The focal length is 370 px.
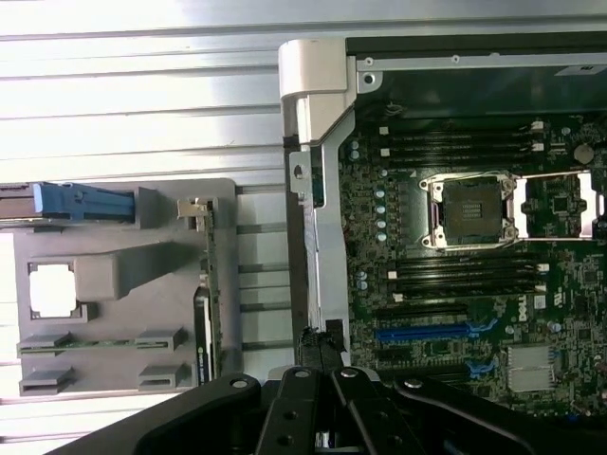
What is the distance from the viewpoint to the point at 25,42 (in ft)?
1.197

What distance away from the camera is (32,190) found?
0.215m

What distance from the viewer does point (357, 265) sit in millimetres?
362

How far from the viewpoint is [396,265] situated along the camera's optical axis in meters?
0.352

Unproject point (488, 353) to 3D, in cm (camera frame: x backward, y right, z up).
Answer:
(-37.1, 18.6, -12.2)

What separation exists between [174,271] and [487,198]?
0.315 m

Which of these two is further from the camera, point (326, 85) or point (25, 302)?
point (25, 302)

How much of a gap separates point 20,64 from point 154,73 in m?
0.132

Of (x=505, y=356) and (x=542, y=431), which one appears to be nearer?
(x=542, y=431)

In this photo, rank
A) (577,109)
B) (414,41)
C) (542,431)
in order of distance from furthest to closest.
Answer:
(577,109) → (414,41) → (542,431)

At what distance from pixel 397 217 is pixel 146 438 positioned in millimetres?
316

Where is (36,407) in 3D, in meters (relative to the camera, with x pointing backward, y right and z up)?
(-0.378, -0.272, -0.180)

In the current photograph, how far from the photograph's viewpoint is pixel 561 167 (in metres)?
0.366

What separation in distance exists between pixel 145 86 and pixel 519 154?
37.3 centimetres

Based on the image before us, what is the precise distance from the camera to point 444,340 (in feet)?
1.209

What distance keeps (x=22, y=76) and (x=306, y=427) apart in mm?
445

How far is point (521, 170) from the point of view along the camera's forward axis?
36.3 centimetres

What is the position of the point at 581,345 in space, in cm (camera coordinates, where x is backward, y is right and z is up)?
(-37.4, 28.3, -11.5)

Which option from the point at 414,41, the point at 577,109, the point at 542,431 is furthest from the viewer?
the point at 577,109

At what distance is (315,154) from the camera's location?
0.737ft

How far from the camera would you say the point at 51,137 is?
1.207 feet

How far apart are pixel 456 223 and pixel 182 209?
0.257 metres

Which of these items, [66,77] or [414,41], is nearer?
[414,41]
